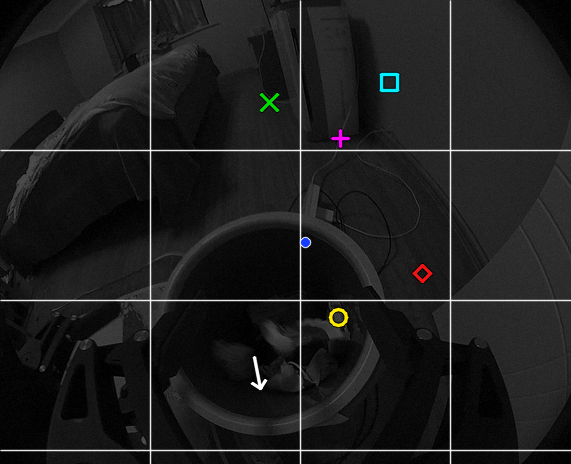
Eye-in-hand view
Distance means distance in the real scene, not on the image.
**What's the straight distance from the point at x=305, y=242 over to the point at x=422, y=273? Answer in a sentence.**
I get 35.3cm.

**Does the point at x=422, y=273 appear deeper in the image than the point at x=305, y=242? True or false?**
true

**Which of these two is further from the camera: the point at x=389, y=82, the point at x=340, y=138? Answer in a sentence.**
The point at x=340, y=138 sits farther back.

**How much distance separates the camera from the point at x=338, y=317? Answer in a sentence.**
I'd estimate 30.5cm.

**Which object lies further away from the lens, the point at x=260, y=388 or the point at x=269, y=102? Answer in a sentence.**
The point at x=269, y=102 is the more distant one.

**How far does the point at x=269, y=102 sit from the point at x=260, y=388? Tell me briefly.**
~149.7cm

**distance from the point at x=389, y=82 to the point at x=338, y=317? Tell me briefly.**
About 70.7cm, straight-line.

